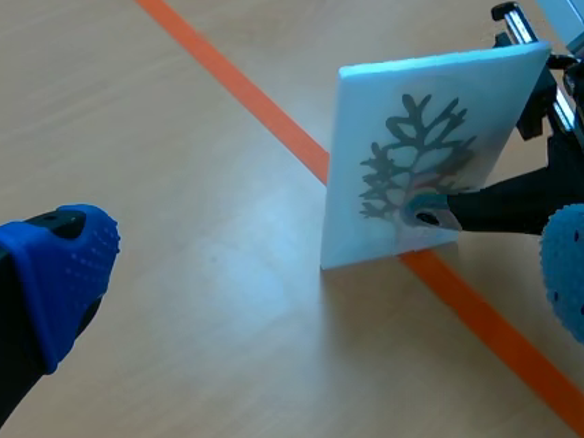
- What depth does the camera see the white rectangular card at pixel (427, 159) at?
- 25.6 cm
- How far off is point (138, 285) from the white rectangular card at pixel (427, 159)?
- 18.2 cm
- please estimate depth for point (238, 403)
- 28.6 cm
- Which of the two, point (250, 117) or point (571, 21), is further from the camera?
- Point (250, 117)
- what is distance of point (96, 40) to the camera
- 43.0 cm
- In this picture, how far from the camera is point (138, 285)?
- 32.1 cm
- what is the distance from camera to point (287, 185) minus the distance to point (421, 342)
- 5.5 cm
